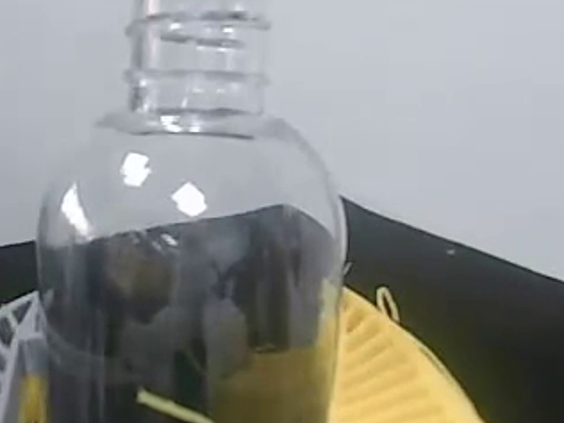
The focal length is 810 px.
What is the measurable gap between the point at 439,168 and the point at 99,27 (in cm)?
45.0

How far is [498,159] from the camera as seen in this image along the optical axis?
635 millimetres

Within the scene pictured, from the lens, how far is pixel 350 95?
27.71 inches

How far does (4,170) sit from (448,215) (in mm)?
685

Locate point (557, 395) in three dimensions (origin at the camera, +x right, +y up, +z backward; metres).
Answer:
(0.156, -0.105, -0.503)

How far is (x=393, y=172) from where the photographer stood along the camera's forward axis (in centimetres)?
69.0

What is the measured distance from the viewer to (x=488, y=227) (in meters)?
0.65

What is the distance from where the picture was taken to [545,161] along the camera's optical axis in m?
0.61

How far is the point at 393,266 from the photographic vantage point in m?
0.63

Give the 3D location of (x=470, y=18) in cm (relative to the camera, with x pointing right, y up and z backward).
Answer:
(14.0, 14.5, -62.7)

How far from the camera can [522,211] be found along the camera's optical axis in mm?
631

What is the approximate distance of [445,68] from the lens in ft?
2.12

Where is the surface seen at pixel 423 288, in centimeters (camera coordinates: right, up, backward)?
(10.1, -5.5, -61.0)

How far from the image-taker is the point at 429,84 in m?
0.66
